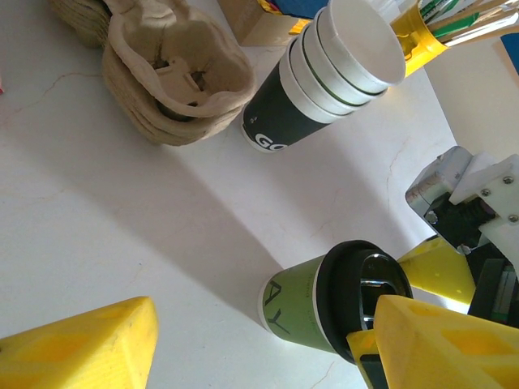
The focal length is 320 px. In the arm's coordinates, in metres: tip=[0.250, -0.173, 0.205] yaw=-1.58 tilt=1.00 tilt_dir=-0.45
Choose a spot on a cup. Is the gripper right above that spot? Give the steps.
Cup: at (312, 311)
Spot straight below the gripper: (128, 326)
Error right in the picture ≈ 0.101 m
Error up in the picture ≈ 0.009 m
Picture right, in the arm's axes = (cos(yaw), sin(yaw)) = (cos(-1.58), sin(-1.58)) = (-0.009, -1.000)
Picture up, in the arm's axes = (-sin(yaw), cos(yaw)) = (1.000, -0.009)
Move = error right × picture right + error up × picture up = 0.101 × (-0.009, -1.000) + 0.009 × (1.000, -0.009) = (0.008, -0.101) m
Target = tip + move = (0.250, -0.173) + (0.008, -0.101) = (0.258, -0.274) m
Distance to move = √(0.008² + (-0.101)²) = 0.101 m
Lined up (within 0.02 m)? 0.101 ≥ 0.02, so no
